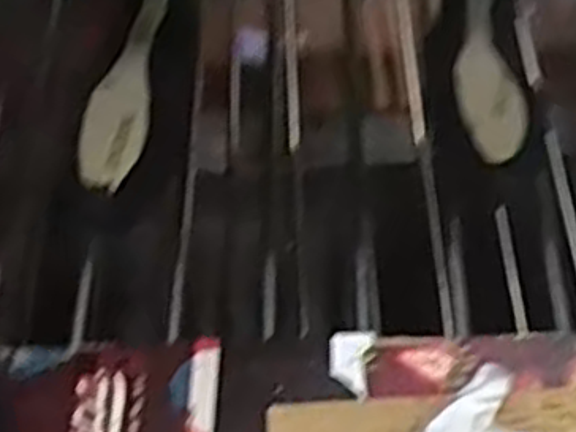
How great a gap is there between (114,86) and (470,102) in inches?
10.22

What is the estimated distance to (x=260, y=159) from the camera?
110.2 cm

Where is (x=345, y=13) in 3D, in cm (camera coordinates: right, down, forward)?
(7.7, -26.6, 133.1)

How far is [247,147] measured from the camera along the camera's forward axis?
1.094 meters

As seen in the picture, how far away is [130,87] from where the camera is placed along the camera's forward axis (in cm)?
73.8

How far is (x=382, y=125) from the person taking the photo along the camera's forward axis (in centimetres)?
137.9

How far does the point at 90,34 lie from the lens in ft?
3.154

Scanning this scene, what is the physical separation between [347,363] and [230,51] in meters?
0.675

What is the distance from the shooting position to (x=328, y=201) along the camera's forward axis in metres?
1.241

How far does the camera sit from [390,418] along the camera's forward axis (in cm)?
55.6

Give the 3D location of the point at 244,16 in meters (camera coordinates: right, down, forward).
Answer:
(-0.051, -0.236, 1.199)

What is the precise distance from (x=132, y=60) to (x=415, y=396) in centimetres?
35.4

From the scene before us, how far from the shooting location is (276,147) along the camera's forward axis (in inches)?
43.48

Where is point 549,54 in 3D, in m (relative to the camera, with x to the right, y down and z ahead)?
(0.302, -0.185, 1.150)

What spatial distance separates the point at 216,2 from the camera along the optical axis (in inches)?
45.99

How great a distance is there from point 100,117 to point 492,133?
0.276 metres
